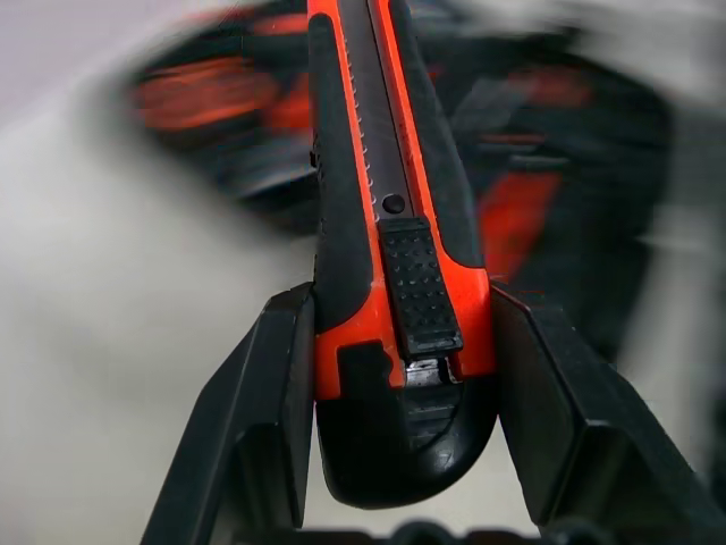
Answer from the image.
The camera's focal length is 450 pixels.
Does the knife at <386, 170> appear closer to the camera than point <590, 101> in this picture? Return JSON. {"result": true}
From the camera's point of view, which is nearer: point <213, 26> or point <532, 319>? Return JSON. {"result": "point <532, 319>"}
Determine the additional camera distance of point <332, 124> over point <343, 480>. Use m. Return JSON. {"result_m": 0.034}
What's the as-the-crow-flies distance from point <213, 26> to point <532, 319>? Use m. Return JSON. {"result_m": 0.277}
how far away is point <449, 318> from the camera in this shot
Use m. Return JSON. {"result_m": 0.086}
